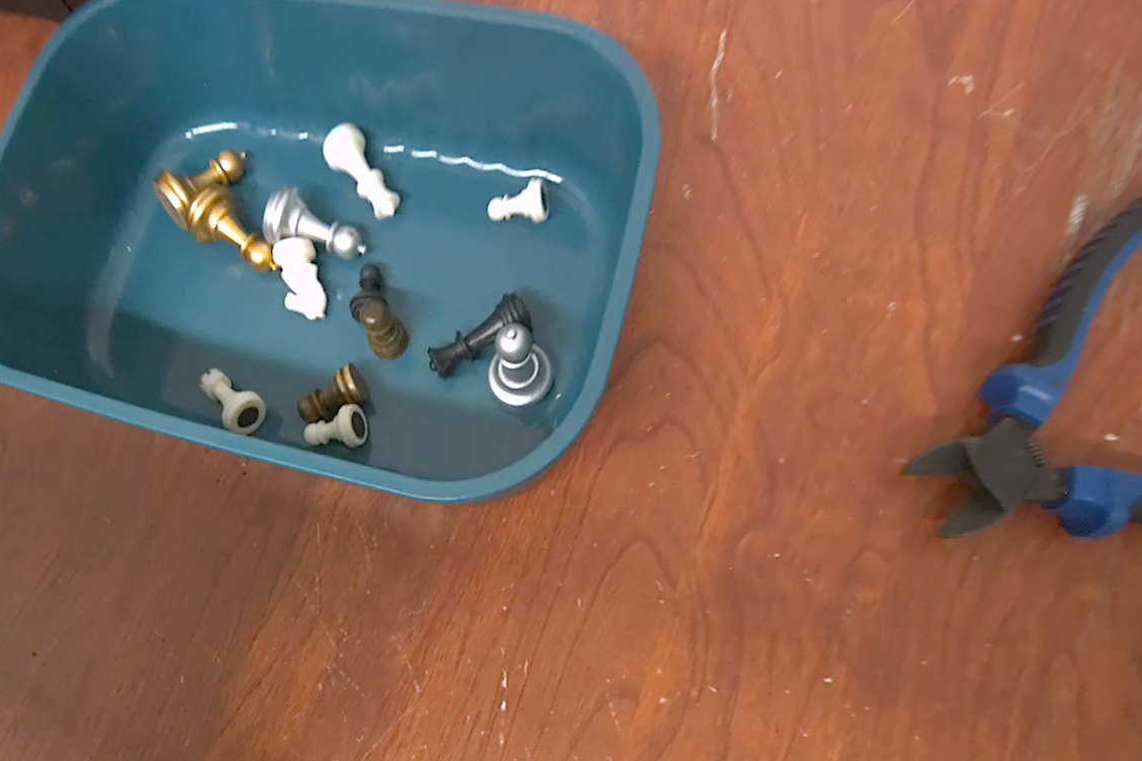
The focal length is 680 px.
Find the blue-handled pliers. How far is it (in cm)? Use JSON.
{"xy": [1095, 499], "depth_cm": 21.0}
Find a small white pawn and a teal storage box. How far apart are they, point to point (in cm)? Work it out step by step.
Small white pawn: pixel (244, 408), depth ≈ 28.0 cm
Teal storage box: pixel (97, 307), depth ≈ 30.6 cm
Difference across the image ≈ 8.7 cm
Depth difference = 30.6 - 28.0 = 2.6 cm
Straight-line distance = √(difference across the image² + depth difference²) = √(8.7² + 2.6²) = 9.1 cm
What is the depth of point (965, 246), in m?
0.260
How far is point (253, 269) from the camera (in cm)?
30.1
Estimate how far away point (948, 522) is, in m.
0.226
